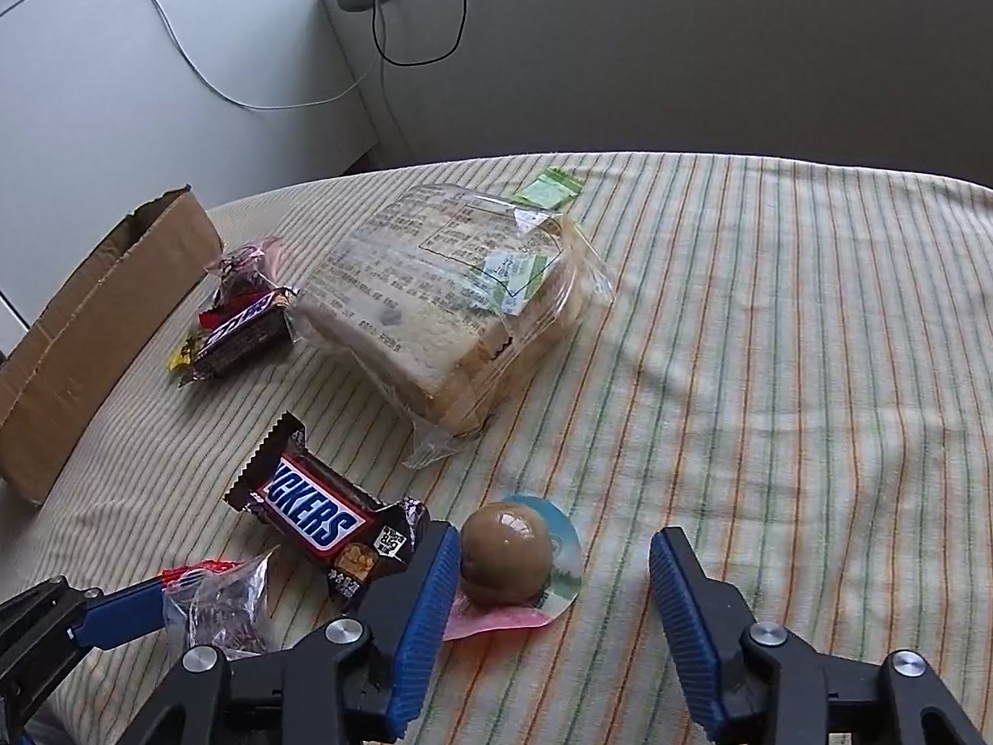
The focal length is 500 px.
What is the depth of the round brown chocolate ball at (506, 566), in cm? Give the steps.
Real span ≈ 2.7 cm
Endpoints: (505, 502), (507, 604)
Span in pixels = sqrt((507 - 505)^2 + (604 - 502)^2) = 102 px
Depth = focal length * real span / span in pixels = 500 * 2.7 / 102 = 13.2 cm
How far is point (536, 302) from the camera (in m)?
0.159
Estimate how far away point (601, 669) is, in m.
0.113
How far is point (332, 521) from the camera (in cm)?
13.4
